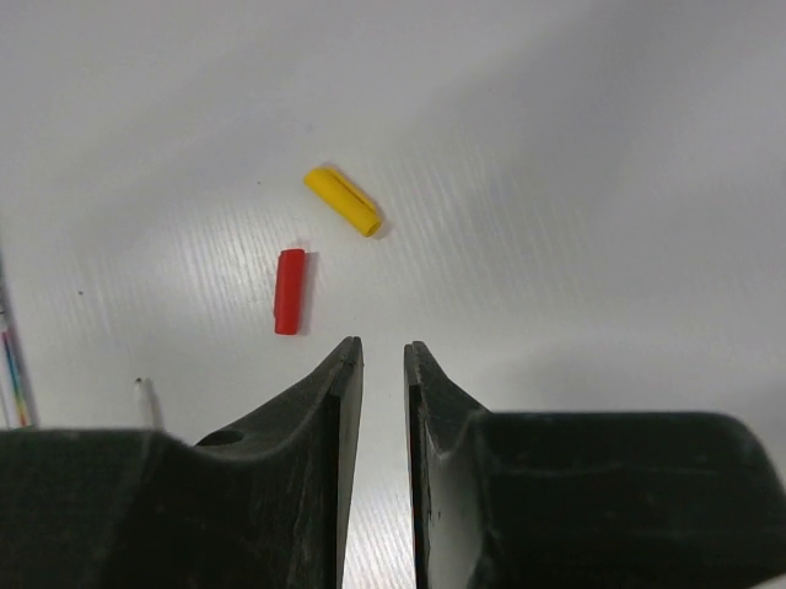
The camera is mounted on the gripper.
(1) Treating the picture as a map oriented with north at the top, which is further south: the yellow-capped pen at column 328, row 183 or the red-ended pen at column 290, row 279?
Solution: the red-ended pen
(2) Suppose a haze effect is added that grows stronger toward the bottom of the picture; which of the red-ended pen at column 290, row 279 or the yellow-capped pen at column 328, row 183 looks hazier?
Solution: the red-ended pen
